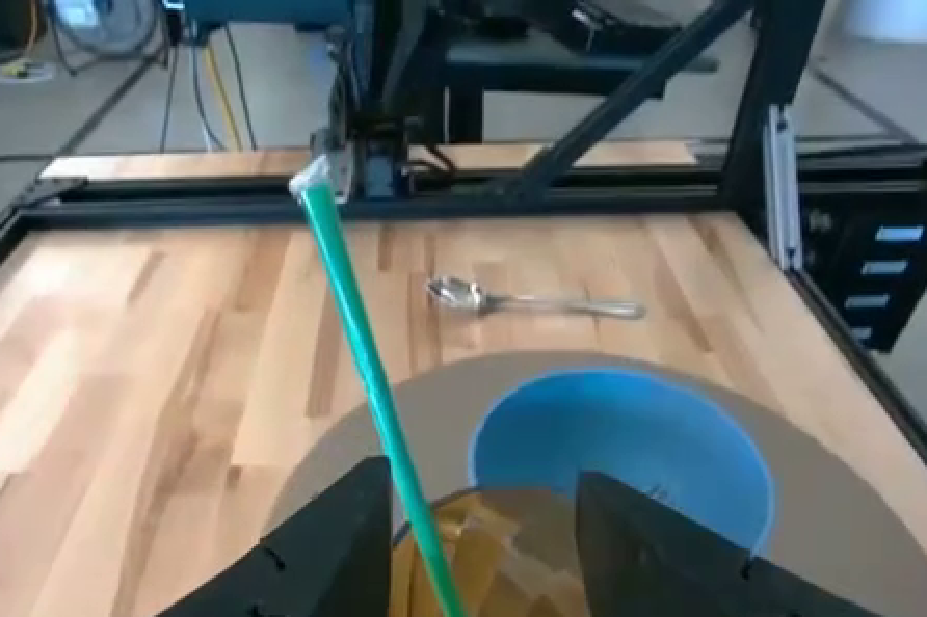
1. How far should the end effector advance along its axis to be level with the green straw? Give it in cm.
7.6cm
2. Which direction along the image's vertical axis must the gripper shift to point at the green straw?
up
3. Determine if the end effector, advanced 11cm along its pointing direction, would still be short of the blue bowl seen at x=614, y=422.
yes
4. The green straw sits on which side of the fingers, left or right?
left
5. Does the blue bowl lie on the left-hand or right-hand side of the gripper?
right
